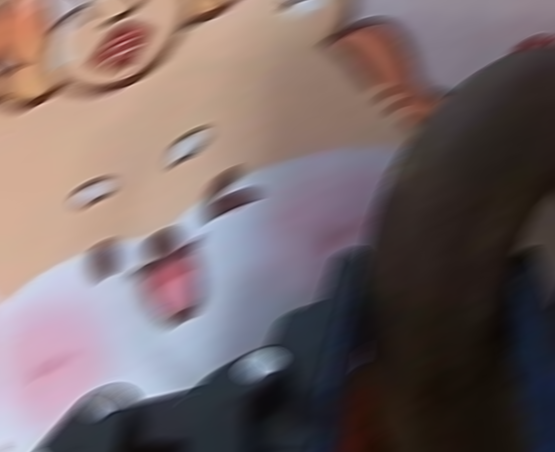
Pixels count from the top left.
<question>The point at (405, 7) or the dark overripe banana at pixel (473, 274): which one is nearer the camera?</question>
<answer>the dark overripe banana at pixel (473, 274)</answer>
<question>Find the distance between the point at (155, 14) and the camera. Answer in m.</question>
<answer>0.156 m</answer>
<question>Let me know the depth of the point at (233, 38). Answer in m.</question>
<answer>0.151 m</answer>
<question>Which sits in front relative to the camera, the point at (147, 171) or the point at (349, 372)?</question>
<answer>the point at (349, 372)</answer>
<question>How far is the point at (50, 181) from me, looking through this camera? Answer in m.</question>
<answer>0.151 m</answer>
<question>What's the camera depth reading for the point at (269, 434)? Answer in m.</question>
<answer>0.077 m</answer>
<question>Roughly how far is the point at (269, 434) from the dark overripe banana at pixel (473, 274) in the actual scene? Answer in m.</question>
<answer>0.051 m</answer>
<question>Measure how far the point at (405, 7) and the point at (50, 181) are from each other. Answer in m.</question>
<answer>0.121 m</answer>
